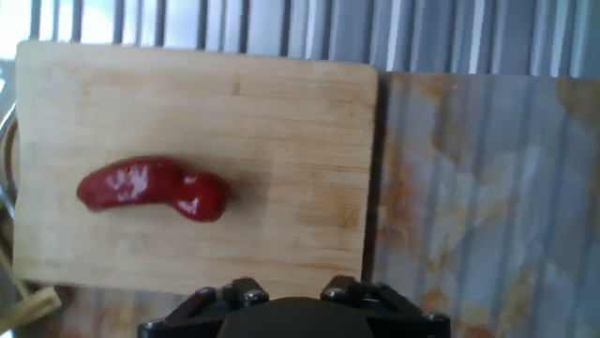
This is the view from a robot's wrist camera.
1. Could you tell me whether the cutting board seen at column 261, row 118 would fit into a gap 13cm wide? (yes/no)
No
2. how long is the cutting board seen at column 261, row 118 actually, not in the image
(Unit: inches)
12.9
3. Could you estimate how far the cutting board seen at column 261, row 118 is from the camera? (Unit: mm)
397
